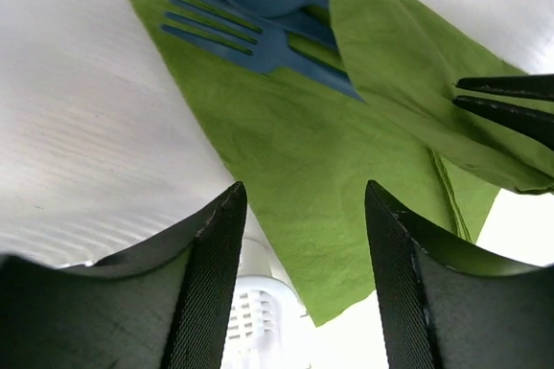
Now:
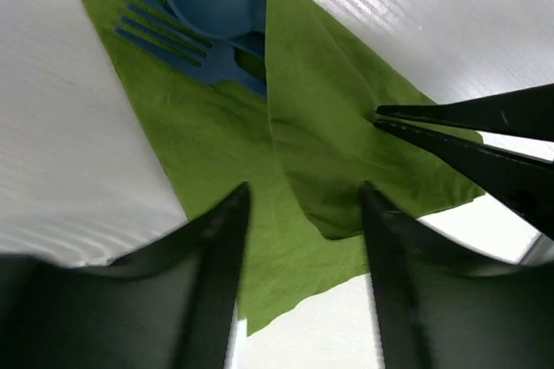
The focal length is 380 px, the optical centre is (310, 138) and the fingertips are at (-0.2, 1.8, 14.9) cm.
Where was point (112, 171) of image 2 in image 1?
[174, 166]
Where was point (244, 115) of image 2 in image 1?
[302, 102]
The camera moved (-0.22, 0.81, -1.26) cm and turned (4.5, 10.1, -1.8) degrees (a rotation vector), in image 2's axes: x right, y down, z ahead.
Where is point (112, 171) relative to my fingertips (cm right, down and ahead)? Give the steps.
In image 1: (174, 166)
Lens distortion: small
With the camera's turn undone = (174, 166) rotated by (-4.5, -10.1, 1.8) degrees = (89, 194)
Parallax in x = 89 − 112 = -23 px
Pixels from centre = 89 − 310 = -221 px
Depth = (focal length × move right − pixels from centre × move ahead) ÷ parallax = (380 × (-0.22) − (-221) × (-1.26)) ÷ (-23) = (-83.6 − 278.46) ÷ (-23) = -362.06 ÷ (-23) = 15.7 cm
Right of the camera = (x − centre x) × depth ÷ focal length = (112 − 310) × 15.7 ÷ 380 = -8.2 cm
Down from the camera = (y − centre y) × depth ÷ focal length = (171 − 138) × 15.7 ÷ 380 = 1.4 cm
Offset = (right, down, depth) − fingertips = (-8.2, 1.4, 15.7) − (-0.2, 1.8, 14.9) = (-8.0, -0.4, 0.8) cm
Between the fingers? no
